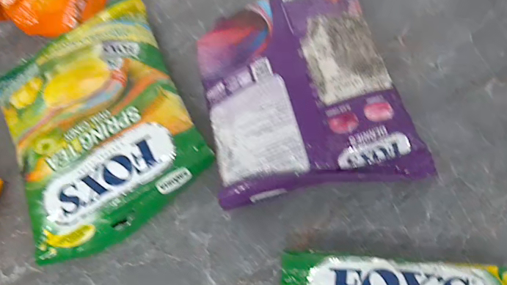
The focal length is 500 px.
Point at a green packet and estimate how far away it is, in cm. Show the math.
Pixel: (110, 146)
Opposite edges: (20, 167), (178, 94)
Size in the image = sqrt((178 - 20)**2 + (167 - 94)**2) = 174 px
Actual size ~ 12.4 cm
Depth = focal length * actual size / size in the image = 500 * 12.4 / 174 = 35.6 cm
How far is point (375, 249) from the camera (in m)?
0.312
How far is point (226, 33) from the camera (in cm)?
34.5
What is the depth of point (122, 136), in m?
0.339
